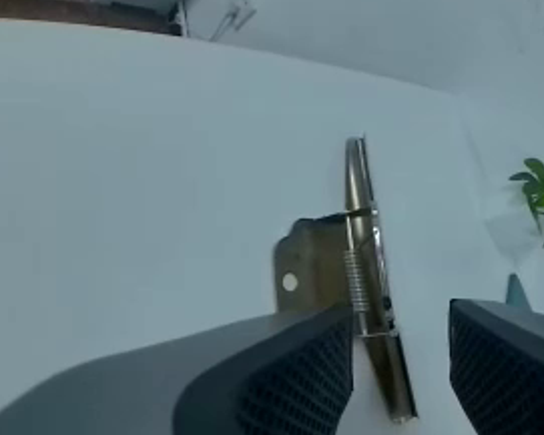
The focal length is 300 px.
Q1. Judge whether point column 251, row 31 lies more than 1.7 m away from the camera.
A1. no

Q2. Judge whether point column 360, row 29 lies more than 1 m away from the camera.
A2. no

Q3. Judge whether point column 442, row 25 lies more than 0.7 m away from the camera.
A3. no

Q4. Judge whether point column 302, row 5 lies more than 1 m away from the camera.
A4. no

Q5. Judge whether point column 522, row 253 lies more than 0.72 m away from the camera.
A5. no

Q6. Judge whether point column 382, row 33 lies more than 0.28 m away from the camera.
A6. yes

